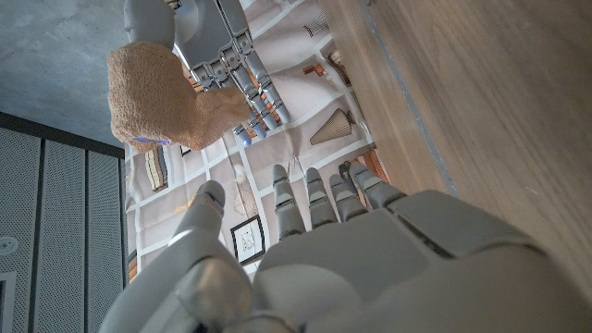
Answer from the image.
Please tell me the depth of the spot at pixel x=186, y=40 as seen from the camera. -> roughly 22.8 cm
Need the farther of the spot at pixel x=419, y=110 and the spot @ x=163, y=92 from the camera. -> the spot at pixel x=419, y=110
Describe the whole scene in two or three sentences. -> Two grey robotic hands are in view, one close to the camera and another farther away beside a brown, textured, fuzzy-looking object. Behind them is a pale surface printed with a grid and pictures of various items, next to a wood-grain surface. Grey perforated panels and a plain grey area are visible on the left.
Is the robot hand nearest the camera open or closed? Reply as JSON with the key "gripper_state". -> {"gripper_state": "open"}
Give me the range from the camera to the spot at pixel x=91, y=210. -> roughly 122.0 cm
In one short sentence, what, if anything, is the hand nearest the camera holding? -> The hand nearest the camera isn't holding anything.
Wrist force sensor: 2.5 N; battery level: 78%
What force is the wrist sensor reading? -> 2.5 N
